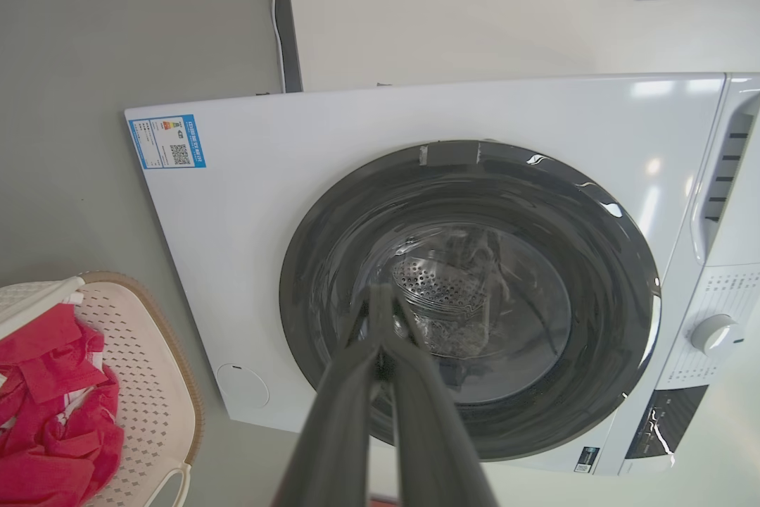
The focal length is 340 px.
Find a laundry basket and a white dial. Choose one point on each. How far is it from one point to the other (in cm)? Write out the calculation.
Laundry basket: at (158, 410), depth: about 42.2 cm
White dial: at (715, 333), depth: about 40.0 cm
Offset in the image plane: about 69.2 cm
Depth offset = 42.2 - 40.0 = 2.2 cm
Straight-line distance = sqrt(offset in the image plane^2 + depth offset^2) = sqrt(69.2^2 + 2.2^2) = 69.2 cm
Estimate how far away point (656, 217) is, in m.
0.37
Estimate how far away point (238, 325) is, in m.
0.53
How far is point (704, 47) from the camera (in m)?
0.38
